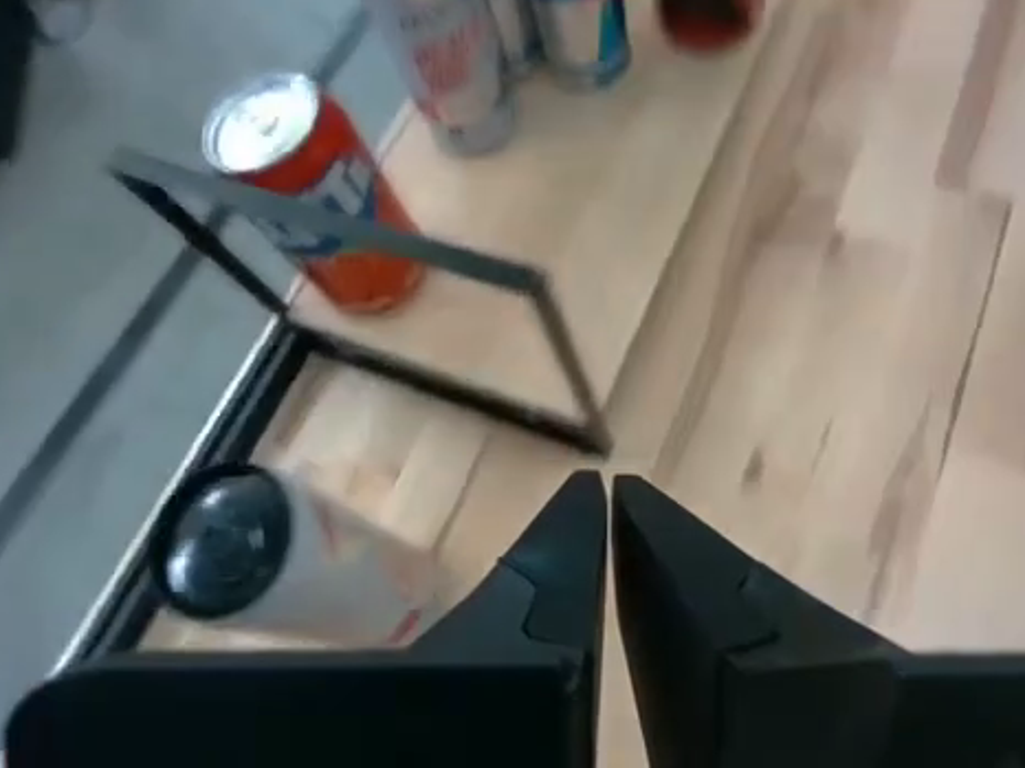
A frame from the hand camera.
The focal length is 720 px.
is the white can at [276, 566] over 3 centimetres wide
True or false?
True.

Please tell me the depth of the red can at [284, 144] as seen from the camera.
29.0 centimetres.

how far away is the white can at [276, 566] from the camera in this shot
23.1 centimetres.

